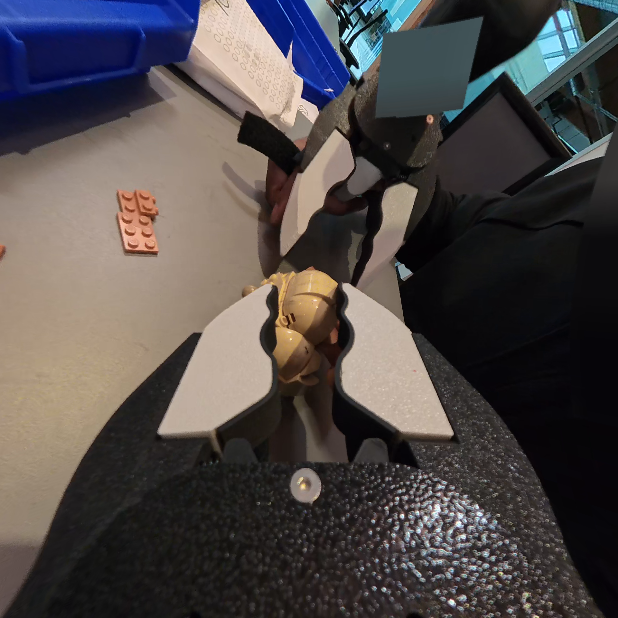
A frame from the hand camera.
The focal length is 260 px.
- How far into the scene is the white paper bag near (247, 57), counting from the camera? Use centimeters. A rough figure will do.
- 25 centimeters
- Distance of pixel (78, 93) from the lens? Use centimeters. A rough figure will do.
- 16 centimeters
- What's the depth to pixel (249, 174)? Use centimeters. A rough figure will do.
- 24 centimeters
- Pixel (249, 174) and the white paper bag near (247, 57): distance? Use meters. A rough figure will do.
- 0.12 meters
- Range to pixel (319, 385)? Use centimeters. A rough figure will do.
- 19 centimeters
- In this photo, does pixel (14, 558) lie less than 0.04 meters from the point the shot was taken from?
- no
